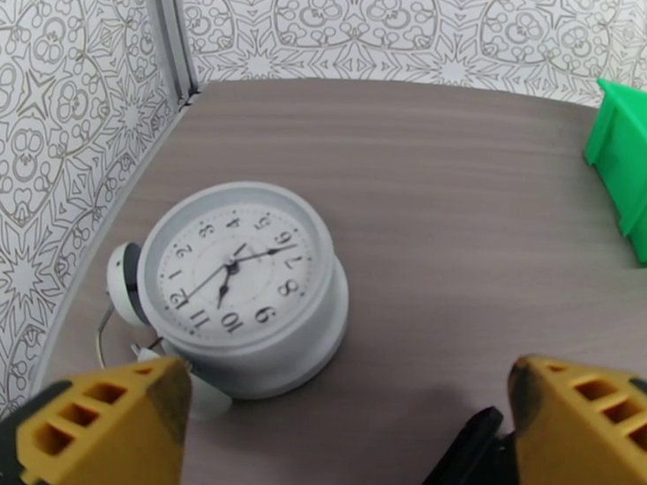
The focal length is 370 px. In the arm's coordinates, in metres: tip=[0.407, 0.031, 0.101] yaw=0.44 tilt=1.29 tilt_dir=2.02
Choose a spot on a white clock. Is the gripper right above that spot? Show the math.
White clock: at (238, 289)
Where the gripper would land: (346, 438)
Error right in the image ≈ -0.051 m
Error up in the image ≈ 0.061 m
Image right, in the arm's axes = (cos(yaw), sin(yaw)) = (cos(0.44), sin(0.44)) = (0.905, 0.426)
Image up, in the arm's axes = (-sin(yaw), cos(yaw)) = (-0.426, 0.905)
Move = error right × image right + error up × image up = -0.051 × (0.905, 0.426) + 0.061 × (-0.426, 0.905) = (-0.072, 0.033) m
Target = tip + move = (0.407, 0.031) + (-0.072, 0.033) = (0.335, 0.064) m
Length of the move = √((-0.072)² + 0.033²) = 0.079 m
Lined up (within 0.02 m)? 0.079 ≥ 0.02, so no
